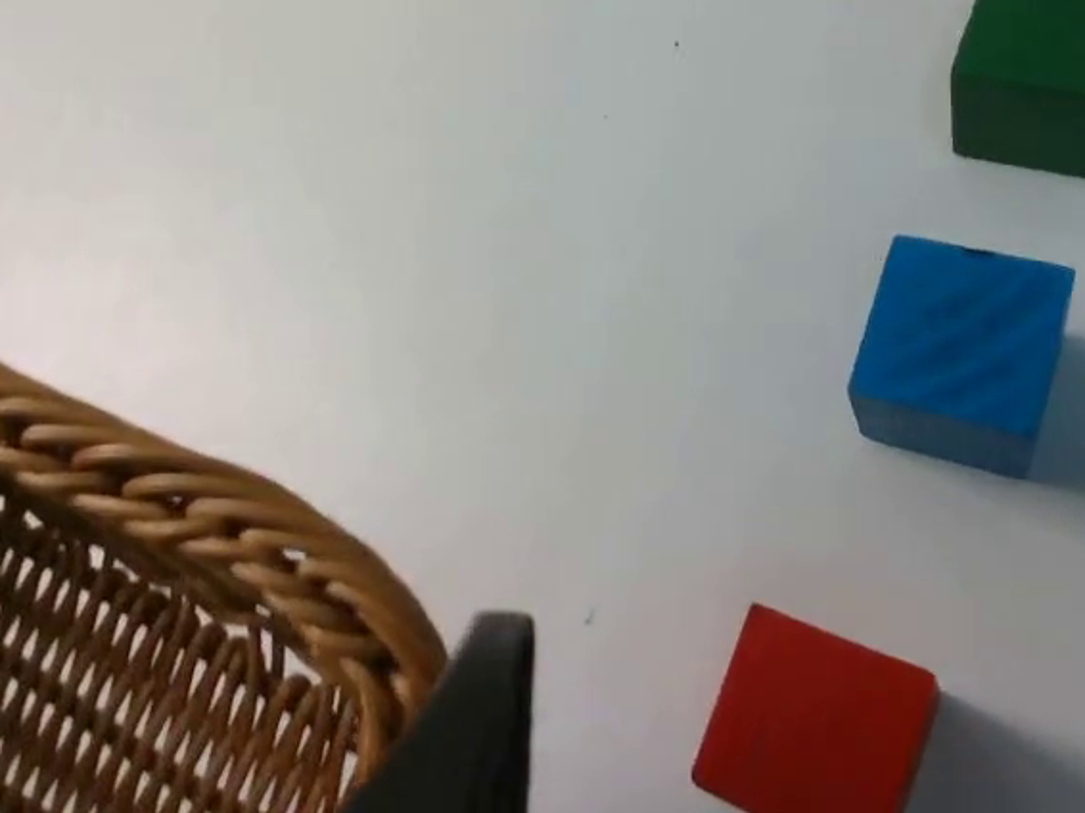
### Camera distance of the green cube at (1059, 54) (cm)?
33.9 centimetres or so.

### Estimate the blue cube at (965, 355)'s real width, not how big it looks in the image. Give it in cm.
5.0 centimetres

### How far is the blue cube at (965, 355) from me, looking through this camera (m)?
The blue cube at (965, 355) sits about 0.312 metres away.

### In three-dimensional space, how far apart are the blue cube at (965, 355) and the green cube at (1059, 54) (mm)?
That's roughly 98 millimetres.

